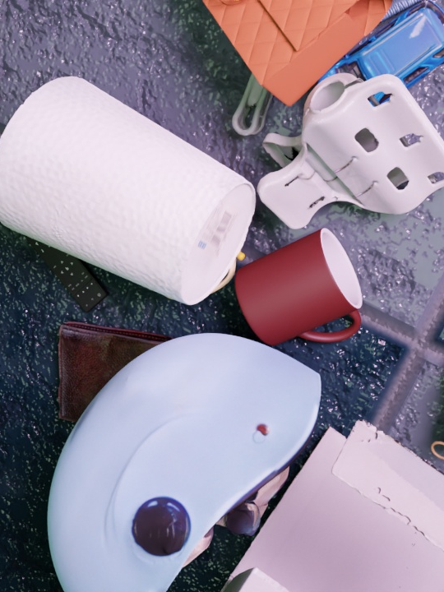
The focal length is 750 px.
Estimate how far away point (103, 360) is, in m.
0.706
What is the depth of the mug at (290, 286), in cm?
64.1
